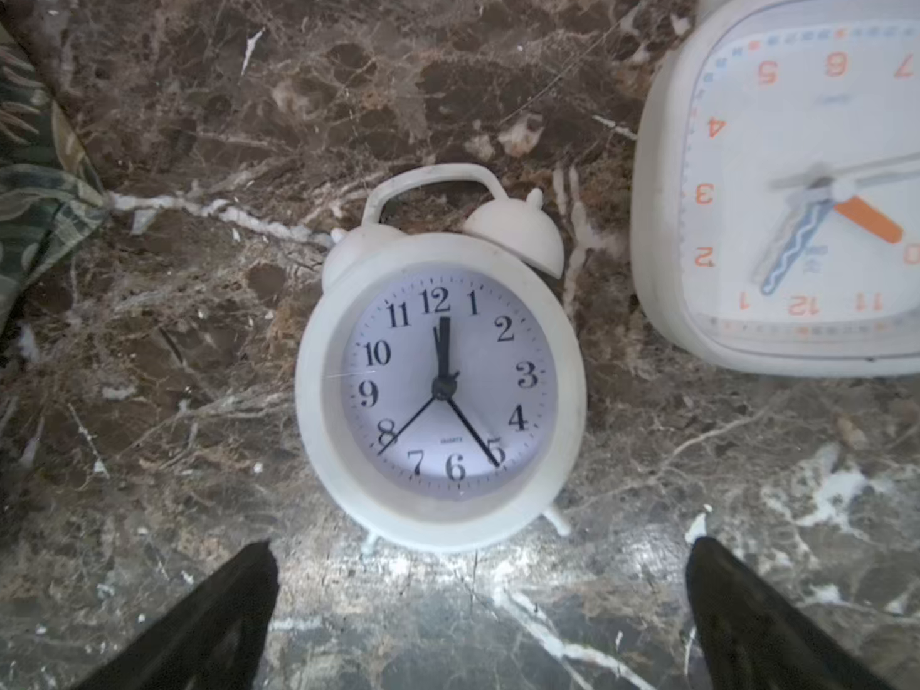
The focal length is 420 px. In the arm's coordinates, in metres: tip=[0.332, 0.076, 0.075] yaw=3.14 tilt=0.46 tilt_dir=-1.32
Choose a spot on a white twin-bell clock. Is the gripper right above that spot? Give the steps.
White twin-bell clock: at (439, 394)
Going straight down, the gripper lands at: (492, 511)
Error right in the picture: about -0.017 m
Error up in the picture: about 0.030 m
Picture right, in the arm's axes = (cos(yaw), sin(yaw)) = (cos(3.14), sin(3.14)) = (-1.000, 0.002)
Picture up, in the arm's axes = (-sin(yaw), cos(yaw)) = (-0.002, -1.000)
Move = error right * picture right + error up * picture up = -0.017 * (-1.000, 0.002) + 0.030 * (-0.002, -1.000) = (0.017, -0.030) m
Target = tip + move = (0.332, 0.076) + (0.017, -0.030) = (0.349, 0.046) m
Distance to move = sqrt(0.017^2 + (-0.030)^2) = 0.034 m
Lined up (within 0.02 m)? 0.034 >= 0.02, so no
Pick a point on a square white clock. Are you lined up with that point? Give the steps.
Square white clock: at (845, 172)
Going straight down, the gripper lands at: (492, 511)
Error right in the picture: about 0.091 m
Error up in the picture: about 0.088 m
Picture right, in the arm's axes = (cos(yaw), sin(yaw)) = (cos(3.14), sin(3.14)) = (-1.000, 0.002)
Picture up, in the arm's axes = (-sin(yaw), cos(yaw)) = (-0.002, -1.000)
Move = error right * picture right + error up * picture up = 0.091 * (-1.000, 0.002) + 0.088 * (-0.002, -1.000) = (-0.091, -0.088) m
Target = tip + move = (0.332, 0.076) + (-0.091, -0.088) = (0.241, -0.012) m
Distance to move = sqrt((-0.091)^2 + (-0.088)^2) = 0.127 m
Lined up (within 0.02 m)? 0.127 >= 0.02, so no
